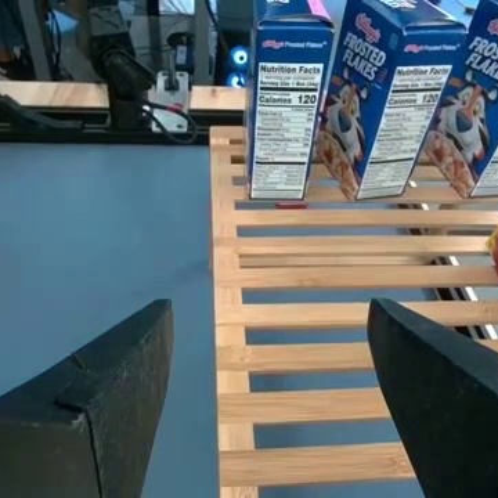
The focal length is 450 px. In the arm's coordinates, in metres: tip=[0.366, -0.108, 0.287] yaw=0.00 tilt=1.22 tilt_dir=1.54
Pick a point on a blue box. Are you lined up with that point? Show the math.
Blue box: pixel (292, 33)
Going straight down, the gripper lands: below the image
Error right in the image ≈ 0.018 m
Error up in the image ≈ 0.183 m
Image right, in the arm's axes = (cos(yaw), sin(yaw)) = (cos(0.00), sin(0.00)) = (1.000, 0.000)
Image up, in the arm's axes = (-sin(yaw), cos(yaw)) = (0.000, 1.000)
Move = error right × image right + error up × image up = 0.018 × (1.000, 0.000) + 0.183 × (0.000, 1.000) = (0.018, 0.183) m
New position = tip + move = (0.366, -0.108) + (0.018, 0.183) = (0.384, 0.075) m
Length of the move = √(0.018² + 0.183²) = 0.184 m
Lined up (within 0.02 m)? 0.184 ≥ 0.02, so no
